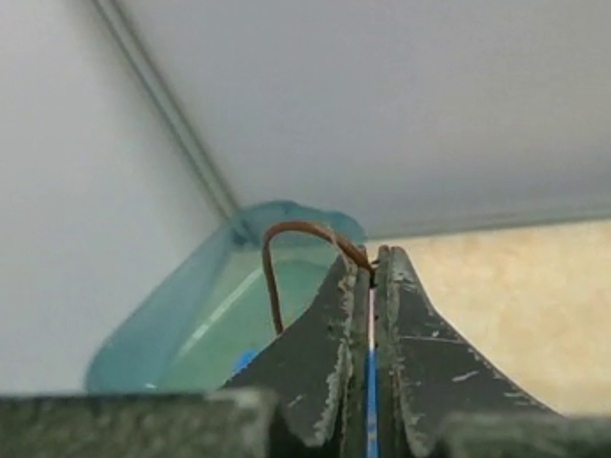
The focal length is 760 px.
Next: the point at 282,379 or the point at 132,23, which is closer to the camera?
Answer:
point at 282,379
Okay, how far behind the point at 437,50 does the point at 161,53 sit? [inches] Number only.
Answer:
5.9
Say the depth of the point at 169,335. [inches] Number only.
Answer:
41.8
how about the point at 178,273, is it farther than 90 in from the camera
(Y/N)
Answer:
N
need distance the point at 169,335 to the point at 178,273
[inches] Number only.
Answer:
3.3
